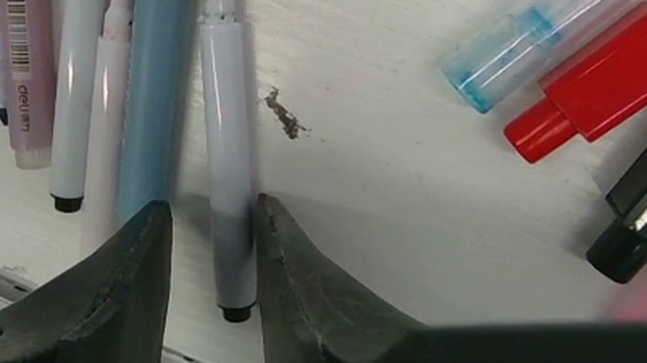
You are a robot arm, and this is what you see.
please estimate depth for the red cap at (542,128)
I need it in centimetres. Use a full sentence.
In this image, the depth of the red cap at (542,128) is roughly 11.6 centimetres.
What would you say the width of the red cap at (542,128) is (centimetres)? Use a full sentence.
The real-world width of the red cap at (542,128) is close to 1.0 centimetres.
